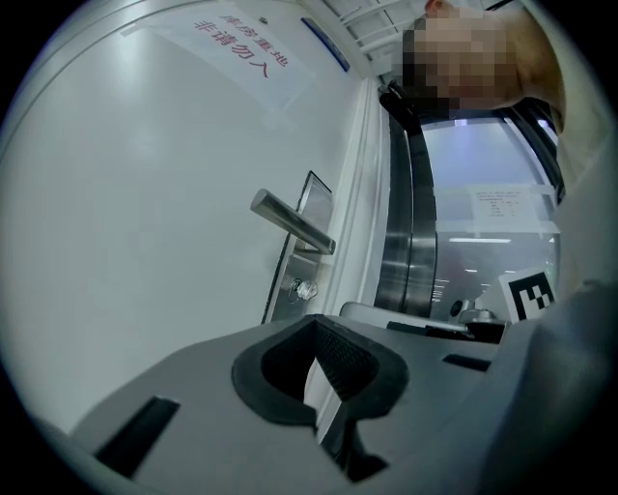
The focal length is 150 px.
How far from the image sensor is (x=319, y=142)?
0.265m

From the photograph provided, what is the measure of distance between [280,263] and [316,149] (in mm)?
232

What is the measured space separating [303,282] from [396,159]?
0.835 meters

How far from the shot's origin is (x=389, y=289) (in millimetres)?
489

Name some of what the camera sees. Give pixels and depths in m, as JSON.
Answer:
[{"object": "handle", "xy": [292, 221], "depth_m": 0.142}]

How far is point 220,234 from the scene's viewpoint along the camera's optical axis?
0.150m

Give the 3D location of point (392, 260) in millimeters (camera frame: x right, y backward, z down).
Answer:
(320, -524, 53)

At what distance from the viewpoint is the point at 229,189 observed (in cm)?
15.3

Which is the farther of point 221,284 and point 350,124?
point 350,124

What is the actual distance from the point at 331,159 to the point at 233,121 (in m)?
0.217

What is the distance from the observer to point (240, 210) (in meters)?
0.166

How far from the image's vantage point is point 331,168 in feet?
0.973

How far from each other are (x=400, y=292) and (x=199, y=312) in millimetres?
595

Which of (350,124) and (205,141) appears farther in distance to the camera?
(350,124)

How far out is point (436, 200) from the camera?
551mm

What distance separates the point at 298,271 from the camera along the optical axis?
22.5 centimetres

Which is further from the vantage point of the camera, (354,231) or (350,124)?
(350,124)

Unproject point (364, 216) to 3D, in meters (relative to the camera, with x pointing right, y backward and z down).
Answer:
(0.124, -0.320, -0.071)
